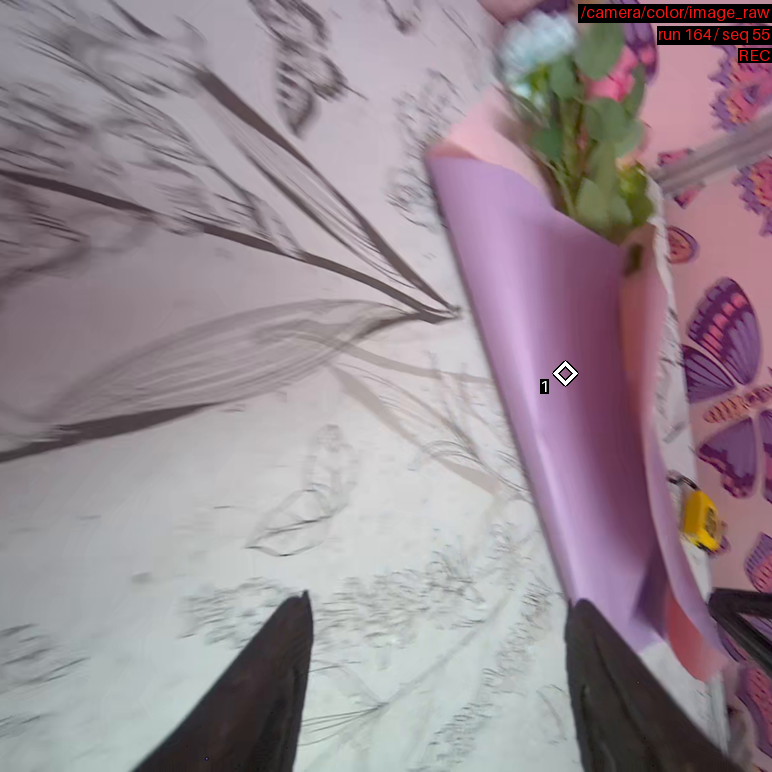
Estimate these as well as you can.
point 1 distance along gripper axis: 24.3 centimeters
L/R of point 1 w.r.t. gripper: Right
